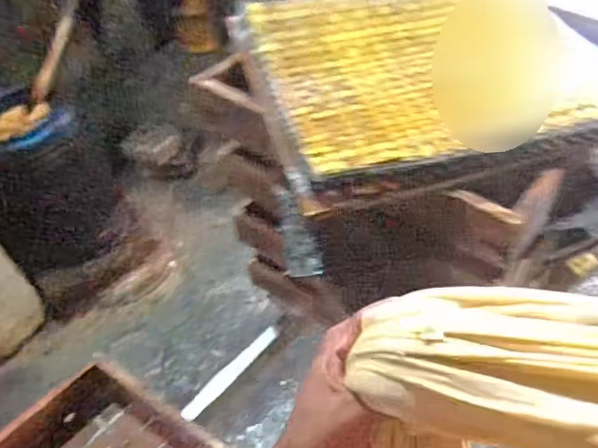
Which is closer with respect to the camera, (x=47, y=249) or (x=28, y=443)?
(x=28, y=443)

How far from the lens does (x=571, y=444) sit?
24.8cm

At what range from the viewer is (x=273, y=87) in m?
0.850

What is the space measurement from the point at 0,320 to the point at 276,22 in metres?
1.470

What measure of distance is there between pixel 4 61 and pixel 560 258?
2104mm

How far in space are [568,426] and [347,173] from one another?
45.9 cm

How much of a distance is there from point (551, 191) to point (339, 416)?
52.1 centimetres

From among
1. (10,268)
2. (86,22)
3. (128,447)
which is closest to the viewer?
(128,447)

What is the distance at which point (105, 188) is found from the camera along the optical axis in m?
2.172

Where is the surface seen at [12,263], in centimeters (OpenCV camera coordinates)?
(-85.8, 13.7, 196.1)

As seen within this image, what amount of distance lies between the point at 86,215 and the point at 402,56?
1.506 metres

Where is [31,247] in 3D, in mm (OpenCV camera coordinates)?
(-828, 92, 2023)

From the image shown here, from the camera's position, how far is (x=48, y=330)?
2.025m

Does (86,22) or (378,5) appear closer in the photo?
(378,5)

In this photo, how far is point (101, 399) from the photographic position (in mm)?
999

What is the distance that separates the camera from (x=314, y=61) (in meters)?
0.894

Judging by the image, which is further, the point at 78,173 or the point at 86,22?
the point at 86,22

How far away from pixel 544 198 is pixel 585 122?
108 mm

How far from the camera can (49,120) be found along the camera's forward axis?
2.026 m

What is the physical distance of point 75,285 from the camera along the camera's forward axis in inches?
81.65

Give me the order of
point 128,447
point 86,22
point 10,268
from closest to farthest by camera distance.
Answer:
point 128,447
point 10,268
point 86,22

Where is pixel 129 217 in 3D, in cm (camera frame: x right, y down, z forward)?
(-59.1, -1.2, 224.7)

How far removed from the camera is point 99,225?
2.132 metres
